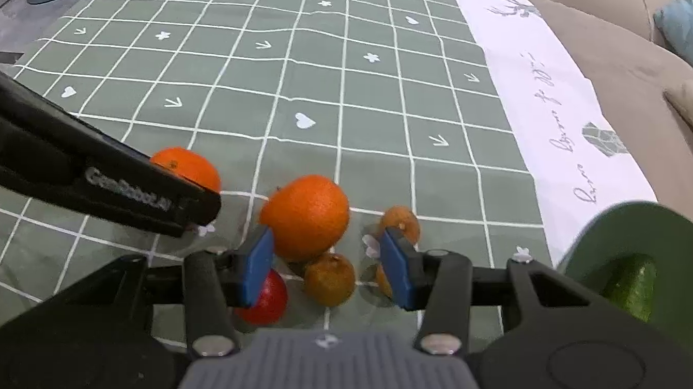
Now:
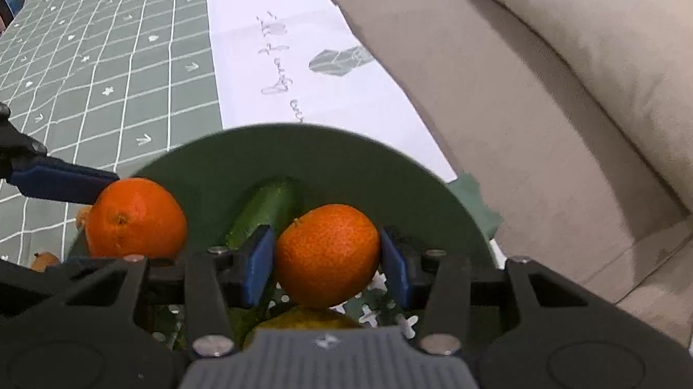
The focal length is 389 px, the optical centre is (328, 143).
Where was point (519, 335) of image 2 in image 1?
on the gripper
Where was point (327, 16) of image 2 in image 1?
[580, 85]
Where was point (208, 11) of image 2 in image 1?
[465, 20]
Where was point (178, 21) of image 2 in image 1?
[435, 16]
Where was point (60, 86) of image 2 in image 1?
[296, 21]
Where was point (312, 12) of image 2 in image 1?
[568, 74]
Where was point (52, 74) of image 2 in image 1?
[274, 0]
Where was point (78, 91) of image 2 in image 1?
[325, 37]
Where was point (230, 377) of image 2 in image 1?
on the gripper
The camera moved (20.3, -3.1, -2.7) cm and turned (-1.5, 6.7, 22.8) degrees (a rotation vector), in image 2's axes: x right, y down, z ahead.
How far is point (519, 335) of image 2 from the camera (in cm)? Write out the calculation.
Match in image 1: it moves with the camera, so can't triangulate
Depth by eye: about 5.6 cm
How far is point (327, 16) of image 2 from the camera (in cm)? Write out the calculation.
Match in image 1: (580, 85)
Lens distortion: too large to triangulate
Depth by eye: about 43.6 cm
